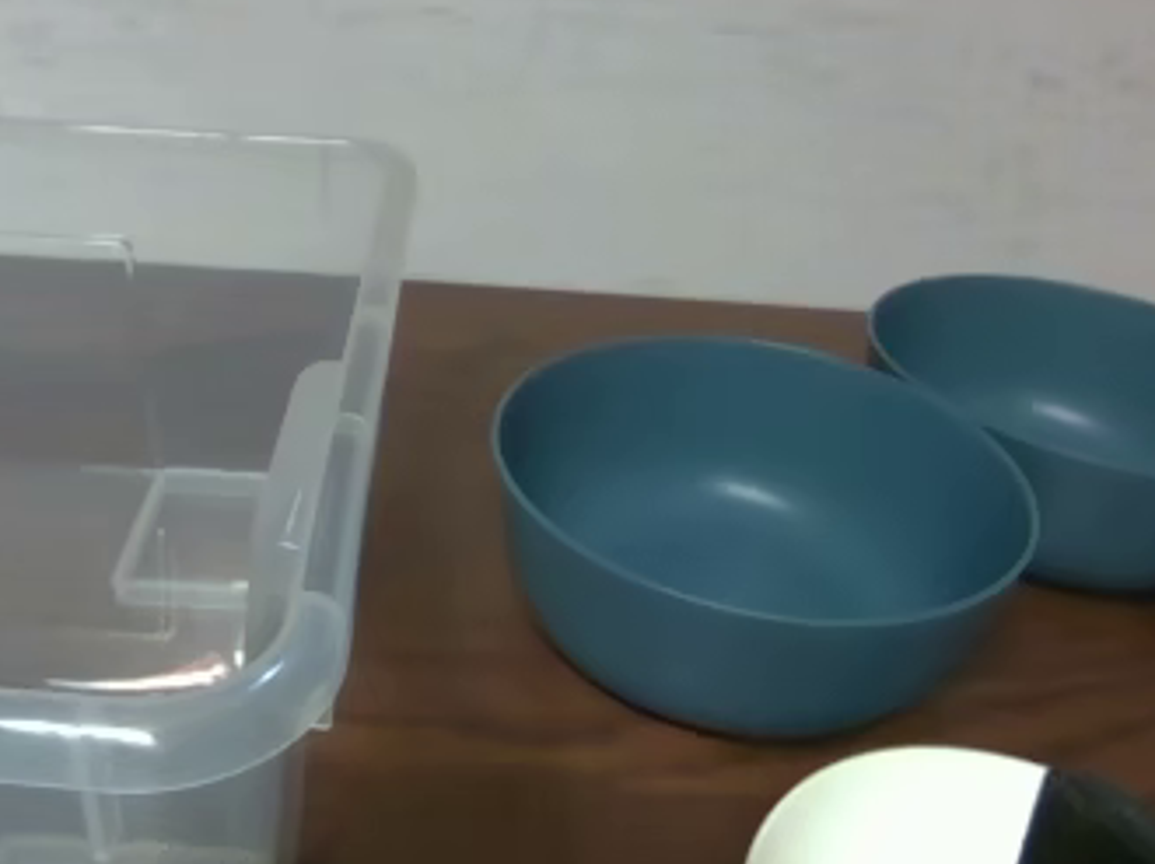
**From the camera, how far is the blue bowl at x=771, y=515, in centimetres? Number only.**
42.7

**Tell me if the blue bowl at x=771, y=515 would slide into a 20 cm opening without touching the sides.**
Yes

